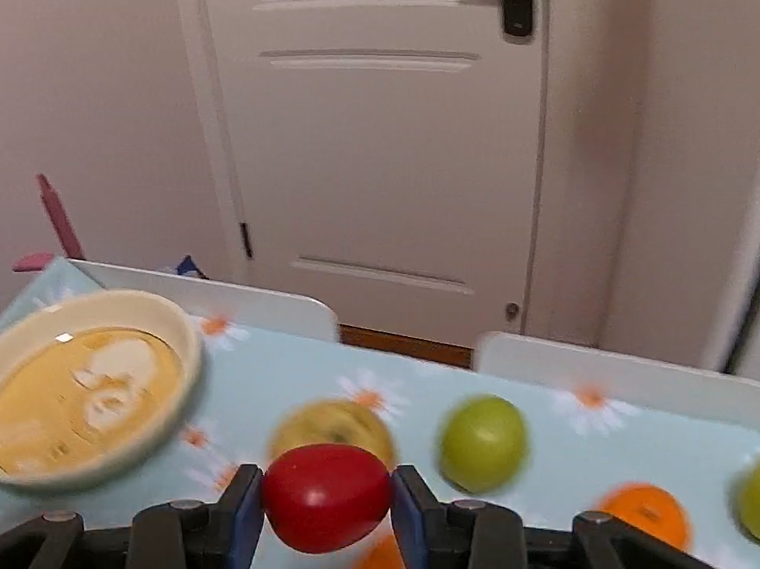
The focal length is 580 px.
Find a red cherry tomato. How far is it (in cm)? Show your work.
Pixel: (325, 496)
Endpoints: (321, 444), (332, 550)
Size in the image = √((332 − 321)² + (550 − 444)²) = 107 px
True size ≈ 2.5 cm
Depth = focal length × true size ÷ size in the image = 580 × 2.5 ÷ 107 = 13.6 cm
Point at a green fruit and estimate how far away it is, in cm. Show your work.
Pixel: (485, 433)
Endpoints: (439, 444), (527, 444)
Size in the image = 527 − 439 = 88 px
True size ≈ 4.9 cm
Depth = focal length × true size ÷ size in the image = 580 × 4.9 ÷ 88 = 32.3 cm
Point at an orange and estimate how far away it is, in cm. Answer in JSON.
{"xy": [645, 507], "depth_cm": 24.8}
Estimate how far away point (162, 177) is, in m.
1.29
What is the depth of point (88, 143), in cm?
105.1
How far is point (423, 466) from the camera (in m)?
0.34
